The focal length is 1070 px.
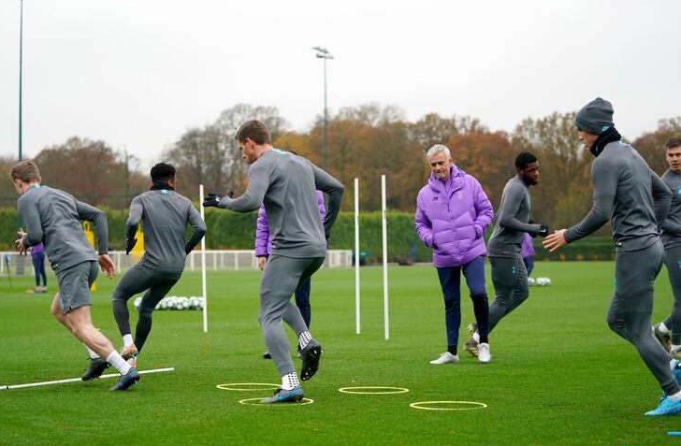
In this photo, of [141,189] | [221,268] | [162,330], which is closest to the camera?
[162,330]

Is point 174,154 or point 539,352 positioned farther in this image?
point 174,154

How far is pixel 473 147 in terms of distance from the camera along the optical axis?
7765 cm

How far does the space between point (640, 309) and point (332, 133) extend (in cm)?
7041

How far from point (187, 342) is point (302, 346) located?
5.67 m

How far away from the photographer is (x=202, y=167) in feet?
233

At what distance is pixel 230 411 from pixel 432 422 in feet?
5.11

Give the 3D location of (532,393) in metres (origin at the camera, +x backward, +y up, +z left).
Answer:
(-8.91, -1.42, -1.60)

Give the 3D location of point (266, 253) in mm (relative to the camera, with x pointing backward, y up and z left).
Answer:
(-12462, -360, 867)

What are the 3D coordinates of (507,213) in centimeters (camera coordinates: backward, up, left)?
(-1144, 10, -179)

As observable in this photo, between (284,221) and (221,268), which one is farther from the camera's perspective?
(221,268)

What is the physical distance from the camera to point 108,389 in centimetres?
943

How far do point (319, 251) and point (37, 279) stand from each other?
23.1m

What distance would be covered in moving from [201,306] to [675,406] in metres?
15.3

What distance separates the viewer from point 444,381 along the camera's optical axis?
9.86 m

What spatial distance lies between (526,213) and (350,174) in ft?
214

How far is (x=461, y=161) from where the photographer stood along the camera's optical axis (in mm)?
77537

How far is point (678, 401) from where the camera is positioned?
755 cm

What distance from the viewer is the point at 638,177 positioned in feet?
25.0

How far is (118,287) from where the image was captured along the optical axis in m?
10.2

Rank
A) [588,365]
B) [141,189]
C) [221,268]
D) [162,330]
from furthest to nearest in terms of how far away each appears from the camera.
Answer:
1. [141,189]
2. [221,268]
3. [162,330]
4. [588,365]

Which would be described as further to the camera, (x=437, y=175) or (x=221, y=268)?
(x=221, y=268)

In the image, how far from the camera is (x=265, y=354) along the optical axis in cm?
1221
